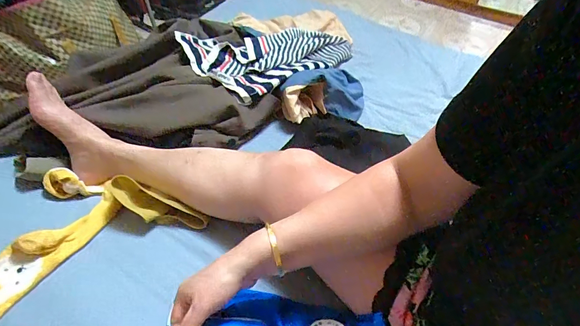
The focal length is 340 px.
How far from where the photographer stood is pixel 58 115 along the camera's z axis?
1.997ft

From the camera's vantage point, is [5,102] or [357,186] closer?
[357,186]

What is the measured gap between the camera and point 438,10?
7.248 ft

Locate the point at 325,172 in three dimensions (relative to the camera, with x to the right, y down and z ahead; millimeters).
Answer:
(51, 14, 499)

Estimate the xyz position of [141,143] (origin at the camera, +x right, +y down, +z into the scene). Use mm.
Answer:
(-282, -38, 653)

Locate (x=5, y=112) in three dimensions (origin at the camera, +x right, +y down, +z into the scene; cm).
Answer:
(-117.2, -20.7, 141.4)

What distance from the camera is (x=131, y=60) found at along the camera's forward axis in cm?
71.9

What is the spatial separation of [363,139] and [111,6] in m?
1.283

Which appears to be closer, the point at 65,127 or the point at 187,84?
the point at 65,127

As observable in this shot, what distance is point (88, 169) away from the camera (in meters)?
0.651

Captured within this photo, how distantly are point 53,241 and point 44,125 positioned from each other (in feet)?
0.691

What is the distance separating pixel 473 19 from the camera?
86.69 inches

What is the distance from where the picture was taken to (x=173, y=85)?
0.682 m

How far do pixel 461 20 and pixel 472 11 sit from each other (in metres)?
0.167

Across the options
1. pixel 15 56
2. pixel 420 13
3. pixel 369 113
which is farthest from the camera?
pixel 420 13

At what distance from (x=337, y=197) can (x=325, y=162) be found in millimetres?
101

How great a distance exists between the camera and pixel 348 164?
2.500 ft

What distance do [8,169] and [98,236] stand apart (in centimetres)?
24.3

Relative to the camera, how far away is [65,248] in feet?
1.831

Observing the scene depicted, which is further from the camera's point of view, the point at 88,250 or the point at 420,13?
the point at 420,13

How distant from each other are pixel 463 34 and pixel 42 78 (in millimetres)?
2280

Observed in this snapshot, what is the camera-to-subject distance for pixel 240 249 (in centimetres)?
40.9

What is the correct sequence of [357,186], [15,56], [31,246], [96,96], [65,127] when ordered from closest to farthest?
[357,186] → [31,246] → [65,127] → [96,96] → [15,56]
